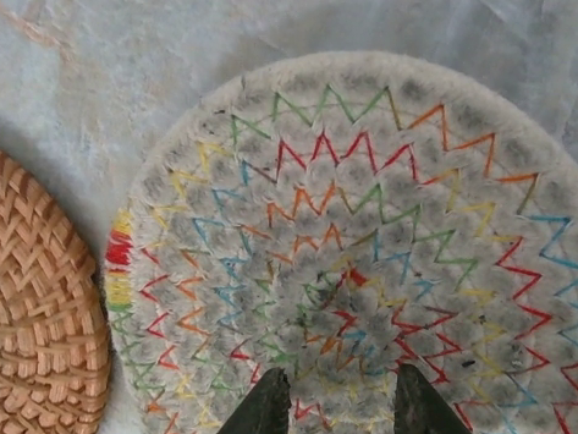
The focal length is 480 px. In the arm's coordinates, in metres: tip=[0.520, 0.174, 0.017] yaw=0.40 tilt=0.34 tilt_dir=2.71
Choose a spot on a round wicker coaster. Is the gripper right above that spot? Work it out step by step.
Round wicker coaster: pixel (21, 327)
Going straight down, the gripper lands at: (344, 386)
Error right in the image ≈ -0.081 m
Error up in the image ≈ 0.004 m
Image right, in the arm's axes = (cos(yaw), sin(yaw)) = (cos(0.40), sin(0.40)) = (0.921, 0.389)
Image up, in the arm's axes = (-sin(yaw), cos(yaw)) = (-0.389, 0.921)
Move = error right × image right + error up × image up = -0.081 × (0.921, 0.389) + 0.004 × (-0.389, 0.921) = (-0.076, -0.028) m
Target = tip + move = (0.520, 0.174) + (-0.076, -0.028) = (0.444, 0.146) m
Distance to move = √((-0.076)² + (-0.028)²) = 0.081 m
Lined up (within 0.02 m)? 0.081 ≥ 0.02, so no
